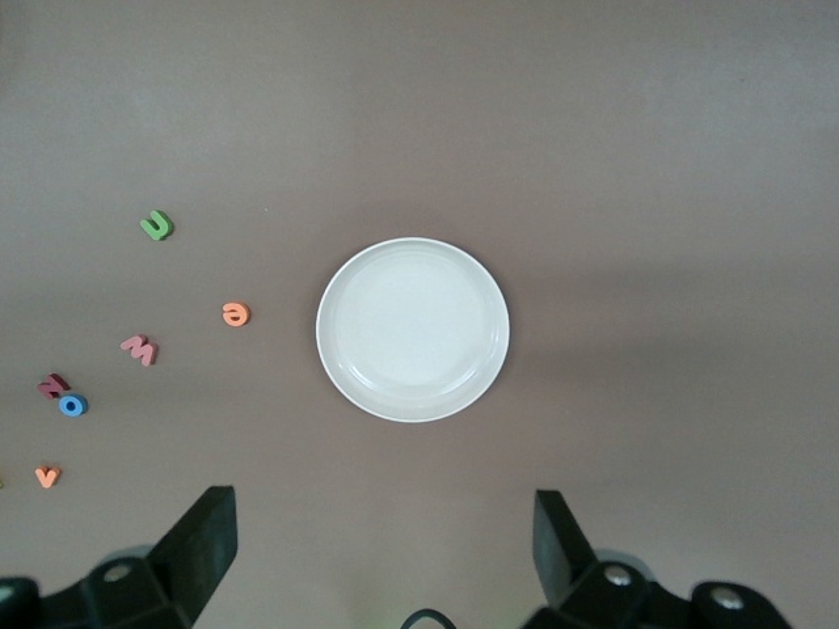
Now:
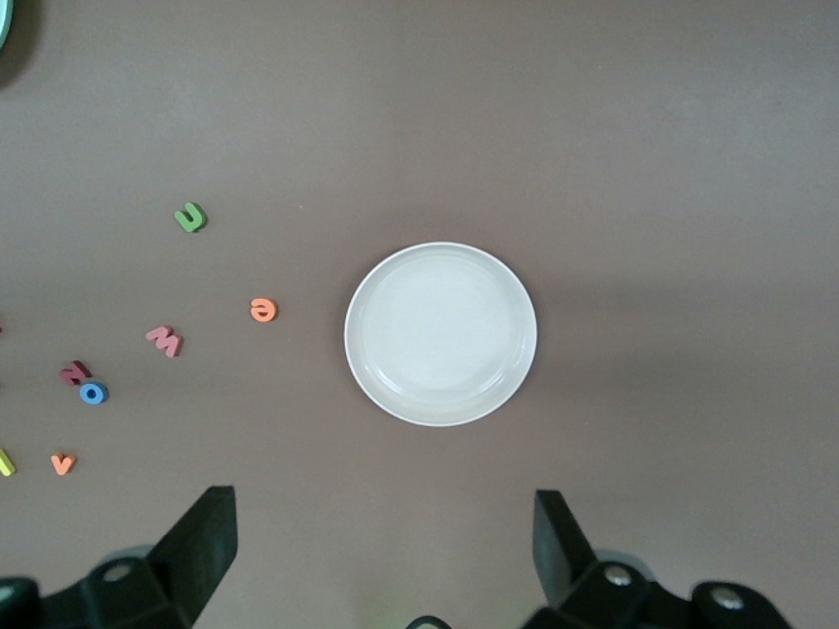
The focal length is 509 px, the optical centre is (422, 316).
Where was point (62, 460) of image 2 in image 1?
[46, 473]
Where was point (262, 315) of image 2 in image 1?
[235, 319]
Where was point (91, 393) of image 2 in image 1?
[70, 406]
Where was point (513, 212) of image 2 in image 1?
[479, 204]
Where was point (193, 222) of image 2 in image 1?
[159, 230]
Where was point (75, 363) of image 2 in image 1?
[52, 376]
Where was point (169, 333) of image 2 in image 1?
[144, 342]
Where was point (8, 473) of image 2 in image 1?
out of view
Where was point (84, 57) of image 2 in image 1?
[38, 69]
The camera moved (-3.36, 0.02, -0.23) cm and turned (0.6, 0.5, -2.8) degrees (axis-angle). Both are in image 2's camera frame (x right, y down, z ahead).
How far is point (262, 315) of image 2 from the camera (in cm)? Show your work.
In image 1: (235, 319)
Lens distortion: small
With the camera's turn undone = (235, 319) rotated by (-0.6, -0.5, 2.8) degrees = (230, 315)
Disparity in x = 230 − 262 = -32 px
Pixels from centre = 230 − 422 = -192 px
Depth = (focal length × move right − pixels from centre × move ahead) ÷ disparity = (509 × (-3.36) − (-192) × (-0.23)) ÷ (-32) = (-1710.24 − 44.16) ÷ (-32) = -1754.4 ÷ (-32) = 54.8 cm
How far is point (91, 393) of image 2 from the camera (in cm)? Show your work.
In image 1: (70, 406)
Lens distortion: small
With the camera's turn undone = (70, 406) rotated by (-0.6, -0.5, 2.8) degrees = (59, 395)
Disparity in x = 59 − 91 = -32 px
Pixels from centre = 59 − 422 = -363 px
Depth = (focal length × move right − pixels from centre × move ahead) ÷ disparity = (509 × (-3.36) − (-363) × (-0.23)) ÷ (-32) = (-1710.24 − 83.49) ÷ (-32) = -1793.73 ÷ (-32) = 56.1 cm
